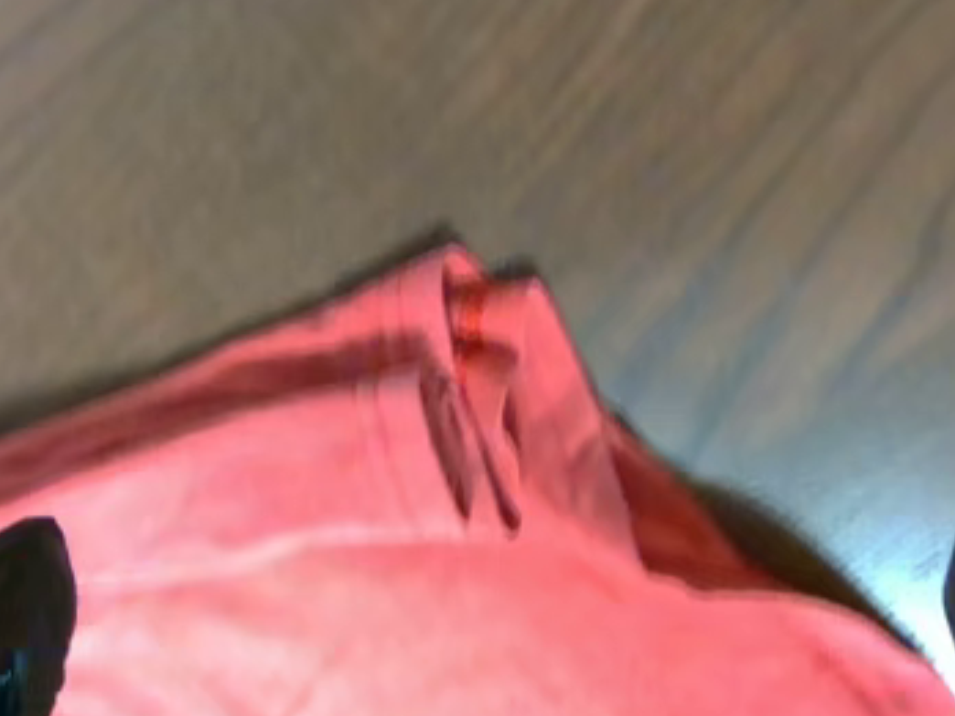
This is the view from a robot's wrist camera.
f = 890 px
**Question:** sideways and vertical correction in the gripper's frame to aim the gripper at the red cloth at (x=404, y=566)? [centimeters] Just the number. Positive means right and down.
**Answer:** [-2.9, 11.8]

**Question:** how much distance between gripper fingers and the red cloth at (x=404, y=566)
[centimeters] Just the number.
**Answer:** 17.6

